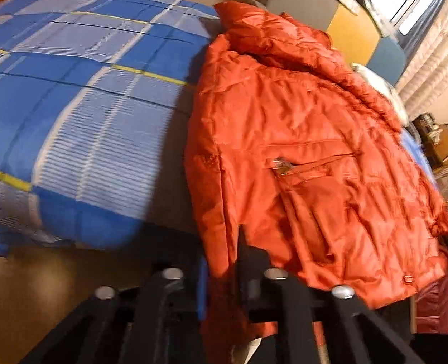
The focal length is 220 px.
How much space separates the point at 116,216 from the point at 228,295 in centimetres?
7.8

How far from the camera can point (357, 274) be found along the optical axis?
0.429 ft

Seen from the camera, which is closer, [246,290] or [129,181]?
[246,290]

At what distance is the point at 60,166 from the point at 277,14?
1.222 metres

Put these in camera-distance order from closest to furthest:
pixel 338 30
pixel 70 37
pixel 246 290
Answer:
pixel 246 290 < pixel 70 37 < pixel 338 30

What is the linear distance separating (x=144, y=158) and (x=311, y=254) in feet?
0.415

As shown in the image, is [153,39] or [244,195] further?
[153,39]

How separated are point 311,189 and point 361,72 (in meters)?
1.144

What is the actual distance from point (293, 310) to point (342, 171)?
16.6 centimetres

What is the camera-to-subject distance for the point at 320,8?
0.848 meters

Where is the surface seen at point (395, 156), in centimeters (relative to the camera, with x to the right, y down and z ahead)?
(25.7, -3.6, 25.8)

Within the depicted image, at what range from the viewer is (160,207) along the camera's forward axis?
0.421ft

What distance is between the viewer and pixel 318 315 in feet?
0.207

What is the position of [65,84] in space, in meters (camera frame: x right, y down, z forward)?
(-0.142, -0.088, 0.147)

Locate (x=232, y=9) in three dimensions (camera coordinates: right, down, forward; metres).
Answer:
(0.015, -0.262, 0.263)

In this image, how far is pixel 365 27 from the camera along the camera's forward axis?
90.2cm

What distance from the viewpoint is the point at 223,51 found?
23.1 cm

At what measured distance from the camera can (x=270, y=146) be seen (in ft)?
0.571

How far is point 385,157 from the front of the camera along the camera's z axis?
0.784 feet

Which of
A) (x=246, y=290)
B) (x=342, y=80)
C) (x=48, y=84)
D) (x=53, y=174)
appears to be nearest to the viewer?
(x=246, y=290)

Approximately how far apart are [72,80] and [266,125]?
0.603 ft

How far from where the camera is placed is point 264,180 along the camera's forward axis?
15.2cm

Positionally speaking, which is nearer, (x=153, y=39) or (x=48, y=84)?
(x=48, y=84)
